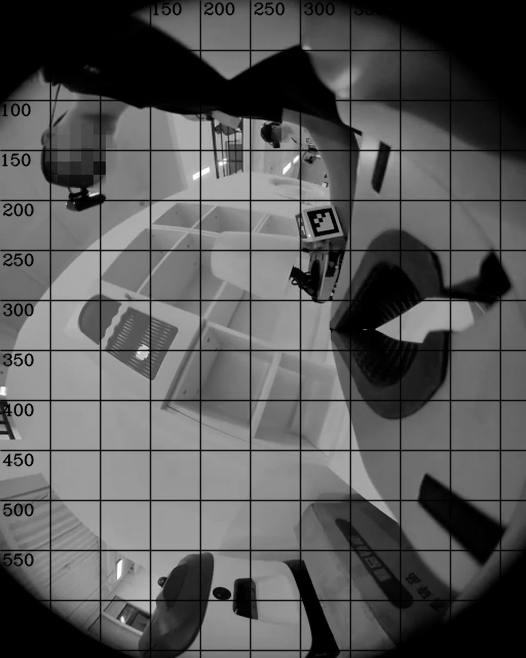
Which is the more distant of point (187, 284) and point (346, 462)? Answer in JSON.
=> {"value": "point (187, 284)"}
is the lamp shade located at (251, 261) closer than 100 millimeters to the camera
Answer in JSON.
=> {"value": false}
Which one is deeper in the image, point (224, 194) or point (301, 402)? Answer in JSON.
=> {"value": "point (224, 194)"}
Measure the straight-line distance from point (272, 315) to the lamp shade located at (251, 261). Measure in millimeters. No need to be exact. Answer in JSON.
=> {"value_mm": 493}
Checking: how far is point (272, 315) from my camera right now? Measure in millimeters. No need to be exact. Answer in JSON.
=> {"value_mm": 781}
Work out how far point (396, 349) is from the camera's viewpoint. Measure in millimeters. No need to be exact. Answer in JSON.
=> {"value_mm": 81}
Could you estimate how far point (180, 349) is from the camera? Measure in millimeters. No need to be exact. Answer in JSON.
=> {"value_mm": 429}
